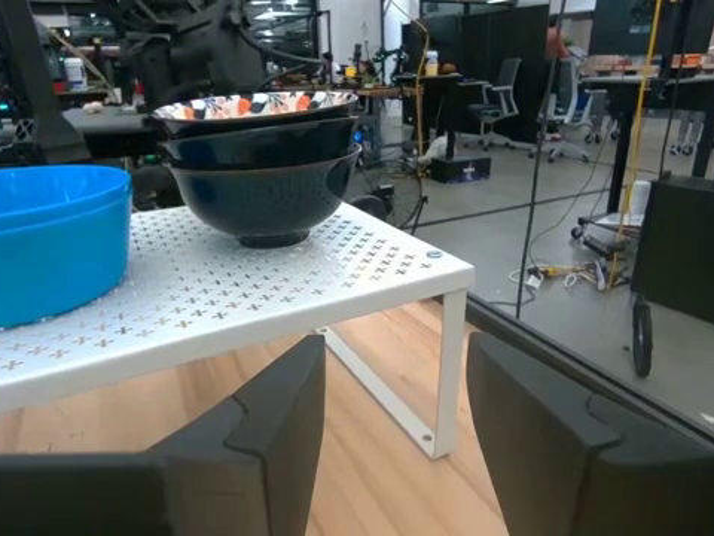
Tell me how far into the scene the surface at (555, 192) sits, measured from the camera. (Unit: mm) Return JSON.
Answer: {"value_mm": 3522}
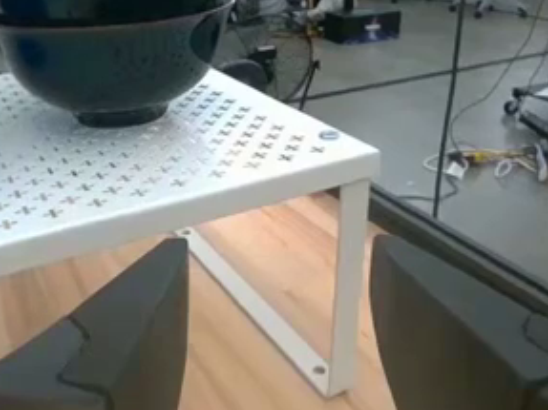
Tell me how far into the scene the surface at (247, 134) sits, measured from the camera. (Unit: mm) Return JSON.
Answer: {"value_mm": 287}
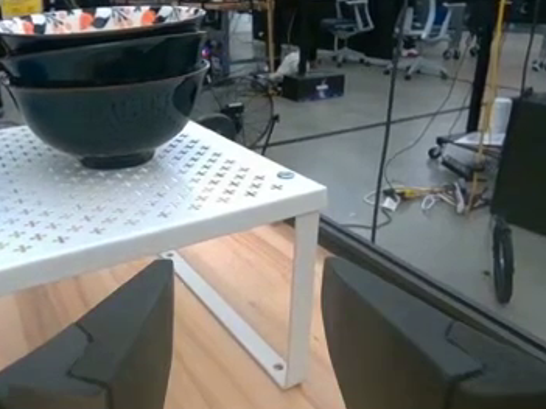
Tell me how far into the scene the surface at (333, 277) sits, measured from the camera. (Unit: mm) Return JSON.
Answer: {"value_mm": 101}
